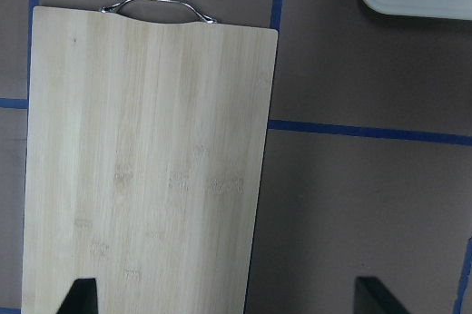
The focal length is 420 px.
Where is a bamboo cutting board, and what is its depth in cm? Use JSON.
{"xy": [147, 118], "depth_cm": 43.1}
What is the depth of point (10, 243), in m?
0.47
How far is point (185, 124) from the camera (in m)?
0.43
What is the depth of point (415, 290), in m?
0.46
